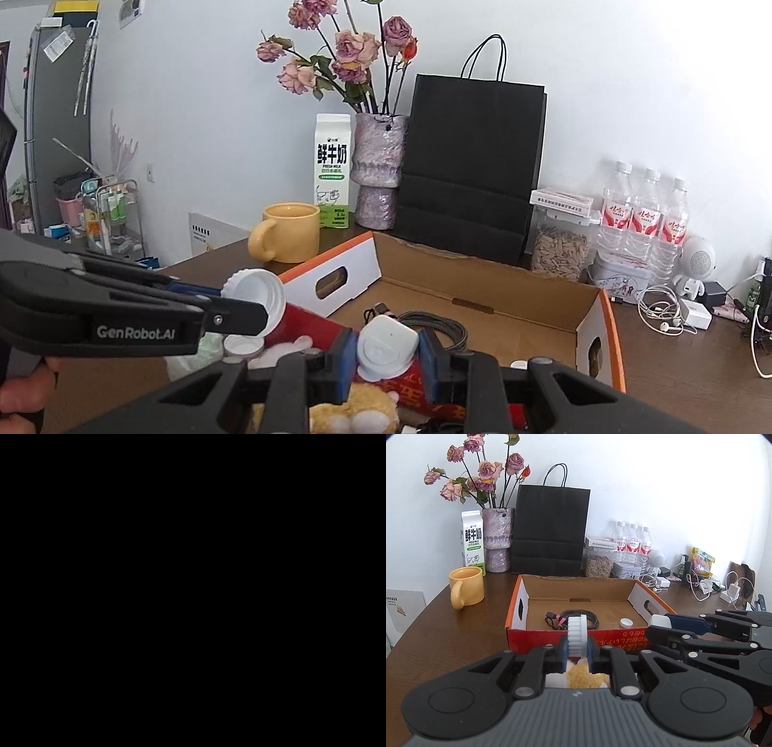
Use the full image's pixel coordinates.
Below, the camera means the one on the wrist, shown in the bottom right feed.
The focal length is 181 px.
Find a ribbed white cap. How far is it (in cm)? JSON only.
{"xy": [577, 636], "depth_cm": 14.2}
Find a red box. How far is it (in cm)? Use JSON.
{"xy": [634, 640], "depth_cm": 29.5}
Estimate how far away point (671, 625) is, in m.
0.177
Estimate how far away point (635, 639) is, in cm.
29.3
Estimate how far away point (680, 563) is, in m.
0.811
